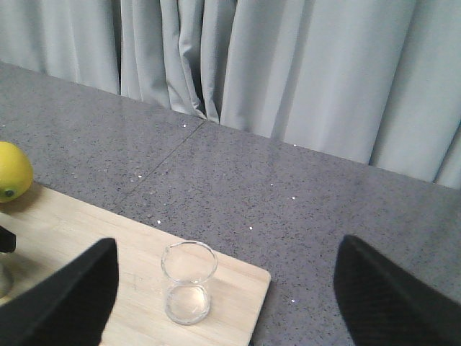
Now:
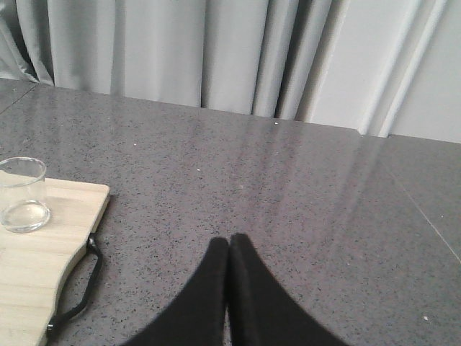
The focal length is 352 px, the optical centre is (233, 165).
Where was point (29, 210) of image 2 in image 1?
[191, 293]
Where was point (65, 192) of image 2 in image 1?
[225, 272]
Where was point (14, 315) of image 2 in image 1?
out of view
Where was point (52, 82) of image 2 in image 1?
[218, 120]
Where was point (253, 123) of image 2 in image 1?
[437, 196]
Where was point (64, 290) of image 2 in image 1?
out of view
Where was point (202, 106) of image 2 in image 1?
[371, 163]
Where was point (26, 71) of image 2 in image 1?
[197, 108]
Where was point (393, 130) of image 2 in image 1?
out of view
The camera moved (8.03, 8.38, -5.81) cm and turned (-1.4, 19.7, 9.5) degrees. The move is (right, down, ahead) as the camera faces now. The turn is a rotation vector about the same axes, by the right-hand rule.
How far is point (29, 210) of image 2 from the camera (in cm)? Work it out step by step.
In image 1: (191, 293)
Lens distortion: small
With the camera's turn undone = (191, 293) rotated by (1.4, -19.7, -9.5) degrees = (84, 311)
Parallax in y = 311 − 210 = 101 px
Pixels from centre = 311 − 165 = 146 px
Depth = (focal length × move down − pixels from centre × move ahead) ÷ parallax = (352 × 8.38 − 146 × (-5.81)) ÷ 101 = (2949.76 − (-848.26)) ÷ 101 = 3798.02 ÷ 101 = 37.6 cm
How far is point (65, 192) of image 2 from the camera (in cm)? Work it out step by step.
In image 1: (225, 272)
Lens distortion: small
With the camera's turn undone = (225, 272) rotated by (1.4, -19.7, -9.5) degrees = (118, 279)
Parallax in y = 279 − 192 = 87 px
Pixels from centre = 279 − 165 = 114 px
Depth = (focal length × move down − pixels from centre × move ahead) ÷ parallax = (352 × 8.38 − 114 × (-5.81)) ÷ 87 = (2949.76 − (-662.34)) ÷ 87 = 3612.1 ÷ 87 = 41.5 cm
